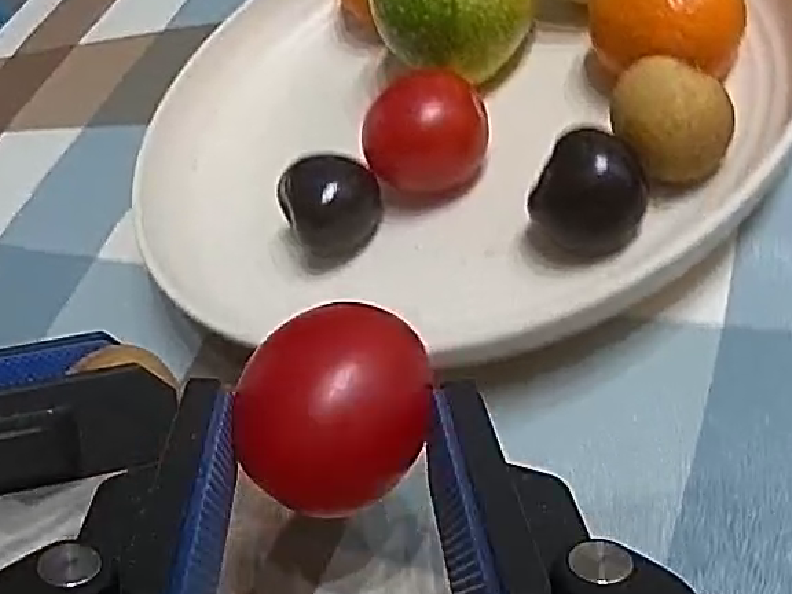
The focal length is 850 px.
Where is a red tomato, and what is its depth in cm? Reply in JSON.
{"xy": [333, 407], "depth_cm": 12.3}
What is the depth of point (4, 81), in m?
0.456
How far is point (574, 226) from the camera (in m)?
0.184
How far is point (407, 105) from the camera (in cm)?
21.6
